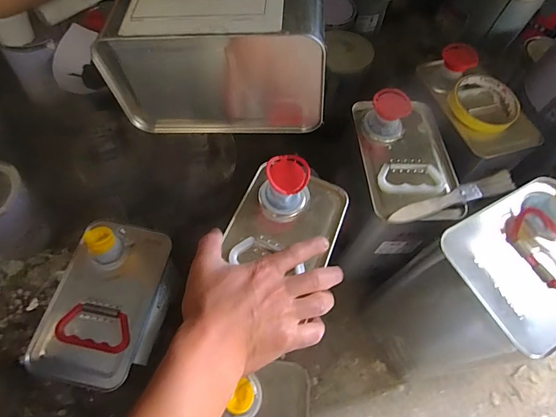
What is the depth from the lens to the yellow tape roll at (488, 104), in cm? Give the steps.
Edge pixels: (456, 82), (515, 122)
Actual size across the view ≈ 9.4 cm
Size in pixels = √((515 - 456)² + (122 - 82)²) = 71 px
Focal length ≈ 380 px
Distance = focal length × actual size / size in pixels = 380 × 9.4 / 71 = 50.3 cm
